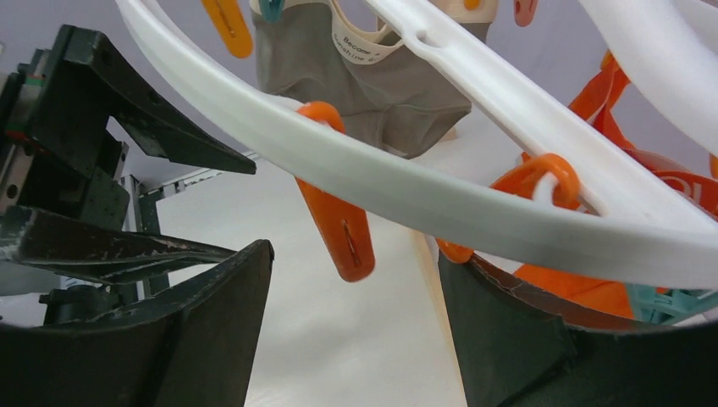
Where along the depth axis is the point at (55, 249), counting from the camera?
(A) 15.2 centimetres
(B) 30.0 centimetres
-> A
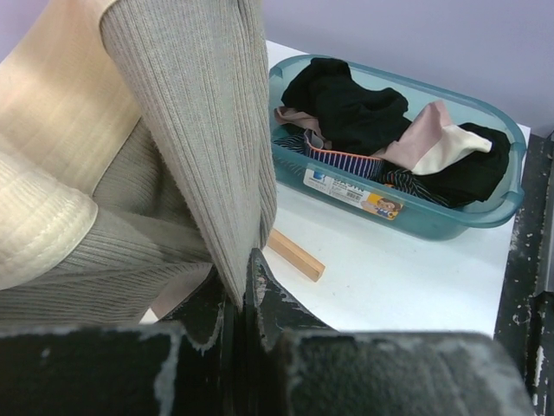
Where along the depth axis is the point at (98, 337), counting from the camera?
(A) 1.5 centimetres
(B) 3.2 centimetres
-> B
